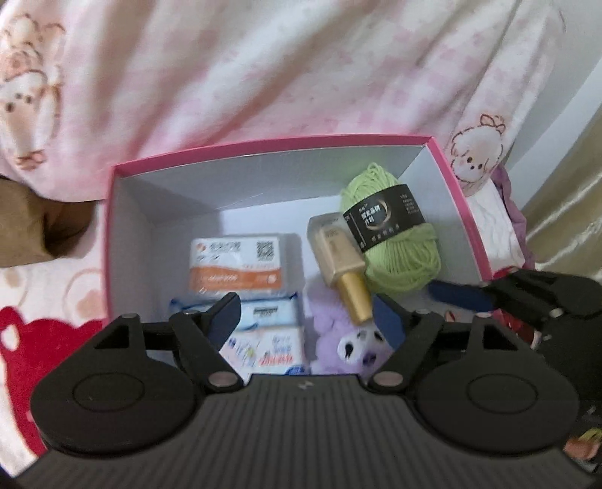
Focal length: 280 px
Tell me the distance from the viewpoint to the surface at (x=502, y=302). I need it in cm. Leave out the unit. 14.6
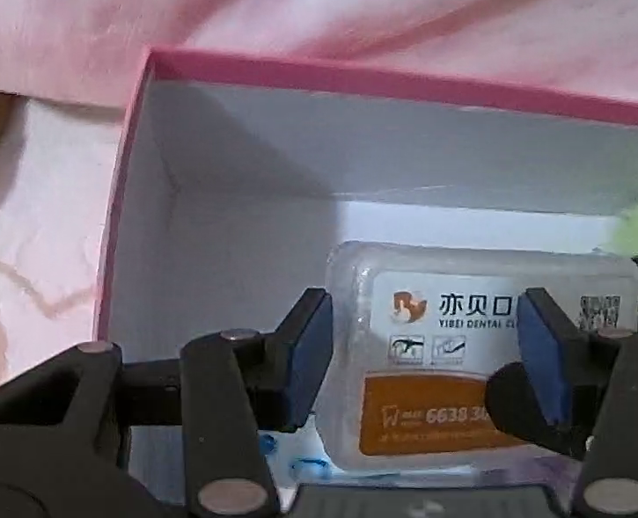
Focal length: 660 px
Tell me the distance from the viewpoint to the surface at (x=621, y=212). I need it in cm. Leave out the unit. 29.5
